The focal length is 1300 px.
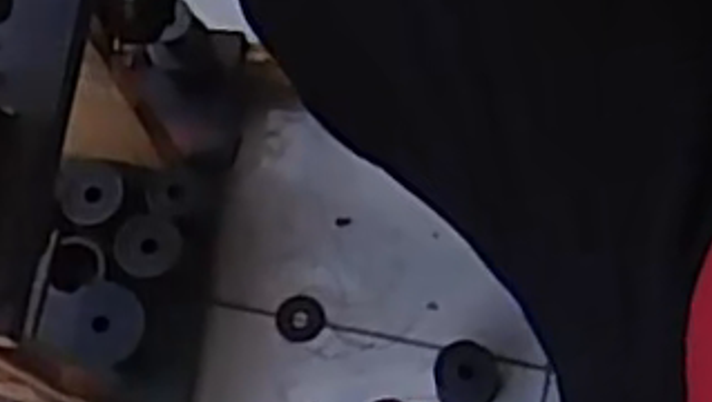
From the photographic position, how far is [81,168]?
35.24 inches

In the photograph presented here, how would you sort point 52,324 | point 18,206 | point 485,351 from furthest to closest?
point 485,351, point 52,324, point 18,206

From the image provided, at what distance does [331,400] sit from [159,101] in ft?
0.811

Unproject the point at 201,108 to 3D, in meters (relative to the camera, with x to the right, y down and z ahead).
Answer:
(-0.110, -0.066, 0.941)

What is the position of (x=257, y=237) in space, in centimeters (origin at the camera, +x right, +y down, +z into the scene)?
(-7.5, 2.8, 99.9)

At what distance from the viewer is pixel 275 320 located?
97.6 cm

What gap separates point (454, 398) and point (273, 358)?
13.8cm

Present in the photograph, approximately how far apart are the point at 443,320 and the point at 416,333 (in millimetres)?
22

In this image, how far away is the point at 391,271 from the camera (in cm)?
97.9

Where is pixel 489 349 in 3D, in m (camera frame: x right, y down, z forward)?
(0.097, 0.108, 0.943)

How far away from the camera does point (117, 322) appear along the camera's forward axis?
847mm

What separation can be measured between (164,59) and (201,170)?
8.6cm

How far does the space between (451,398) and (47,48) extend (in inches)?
16.80

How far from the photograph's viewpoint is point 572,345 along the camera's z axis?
609 mm

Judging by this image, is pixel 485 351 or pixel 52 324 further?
pixel 485 351

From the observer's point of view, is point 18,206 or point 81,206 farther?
point 81,206

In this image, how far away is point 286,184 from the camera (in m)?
1.008

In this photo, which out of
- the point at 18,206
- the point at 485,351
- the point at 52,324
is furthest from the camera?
the point at 485,351

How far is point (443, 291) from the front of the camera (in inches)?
38.03

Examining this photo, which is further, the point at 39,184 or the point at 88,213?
the point at 88,213

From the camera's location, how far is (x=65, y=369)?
0.740m

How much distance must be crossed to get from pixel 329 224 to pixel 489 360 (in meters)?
0.165

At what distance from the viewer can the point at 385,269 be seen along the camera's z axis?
3.217 feet
